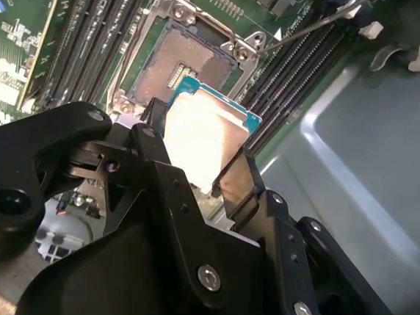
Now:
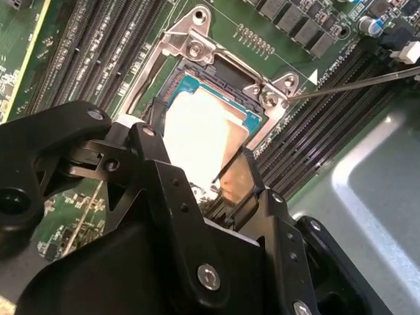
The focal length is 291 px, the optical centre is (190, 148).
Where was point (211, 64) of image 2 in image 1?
[193, 24]
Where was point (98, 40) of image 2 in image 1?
[102, 6]
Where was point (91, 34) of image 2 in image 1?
[97, 1]
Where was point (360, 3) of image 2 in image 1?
out of view
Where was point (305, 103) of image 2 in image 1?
[273, 57]
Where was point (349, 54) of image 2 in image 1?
[306, 15]
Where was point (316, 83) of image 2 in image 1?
[280, 40]
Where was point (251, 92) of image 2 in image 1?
[227, 49]
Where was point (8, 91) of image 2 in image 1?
[32, 50]
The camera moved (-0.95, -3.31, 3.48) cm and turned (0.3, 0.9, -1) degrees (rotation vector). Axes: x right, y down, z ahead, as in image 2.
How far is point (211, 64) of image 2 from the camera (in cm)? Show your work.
Same point in image 1: (193, 24)
Lens distortion: small
With the camera's turn undone = (193, 24) rotated by (-0.3, -0.9, 1) degrees = (191, 26)
Shift in y = 26 - 64 = -38 px
Pixels from centre = 26 - 148 = -122 px
Depth = (focal length × move down - pixels from centre × move ahead) / shift = (291 × (-3.31) - (-122) × 3.48) / (-38) = (-963.21 - (-424.56)) / (-38) = -538.65 / (-38) = 14.2 cm
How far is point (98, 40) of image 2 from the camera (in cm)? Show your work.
Same point in image 1: (102, 6)
Lens distortion: small
With the camera's turn undone = (102, 6) rotated by (-0.3, -0.9, 1) degrees = (100, 6)
Shift in y = 6 - 40 = -34 px
Pixels from centre = 6 - 148 = -142 px
Depth = (focal length × move down - pixels from centre × move ahead) / shift = (291 × (-3.31) - (-142) × 3.48) / (-34) = (-963.21 - (-494.16)) / (-34) = -469.05 / (-34) = 13.8 cm
